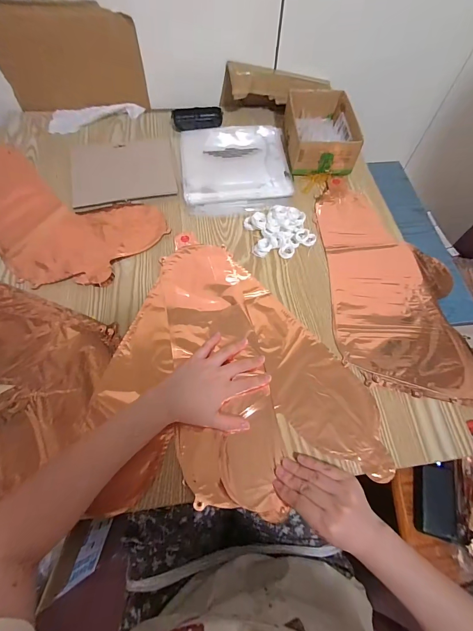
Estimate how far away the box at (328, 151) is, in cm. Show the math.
Endpoints: (323, 90), (323, 173)
True size: about 17.0 cm
Size in the image = 173 - 90 = 83 px
Focal length: about 310 px
Depth = focal length * true size / size in the image = 310 * 17.0 / 83 = 63.5 cm
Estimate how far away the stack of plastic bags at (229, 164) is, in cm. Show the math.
Endpoints: (181, 173), (290, 173)
True size: about 22.4 cm
Size in the image = 290 - 181 = 109 px
Depth = focal length * true size / size in the image = 310 * 22.4 / 109 = 63.7 cm
